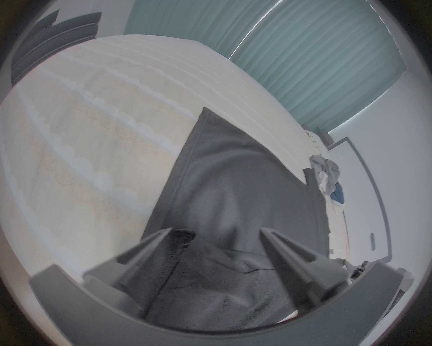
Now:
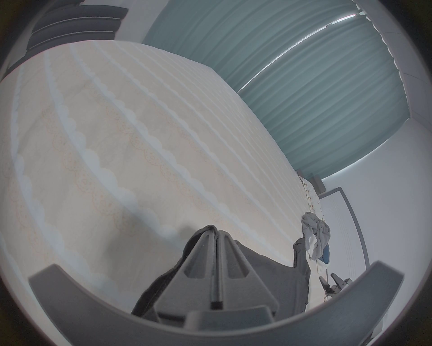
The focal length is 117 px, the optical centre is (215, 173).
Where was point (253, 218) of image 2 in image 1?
[260, 132]
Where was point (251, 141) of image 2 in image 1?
[249, 90]
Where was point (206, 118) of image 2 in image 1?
[208, 73]
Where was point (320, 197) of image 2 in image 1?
[328, 148]
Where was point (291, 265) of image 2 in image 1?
[304, 182]
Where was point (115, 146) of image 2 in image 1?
[159, 81]
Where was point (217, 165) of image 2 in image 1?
[224, 97]
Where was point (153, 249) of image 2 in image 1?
[194, 123]
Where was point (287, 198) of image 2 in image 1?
[291, 136]
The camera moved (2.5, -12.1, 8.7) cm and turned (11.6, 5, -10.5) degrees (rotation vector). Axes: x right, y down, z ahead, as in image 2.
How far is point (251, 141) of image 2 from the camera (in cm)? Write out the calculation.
Same point in image 1: (249, 90)
Lens distortion: too large to triangulate
Estimated depth: about 44.9 cm
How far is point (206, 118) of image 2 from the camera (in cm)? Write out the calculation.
Same point in image 1: (208, 73)
Lens distortion: too large to triangulate
Estimated depth: about 28.1 cm
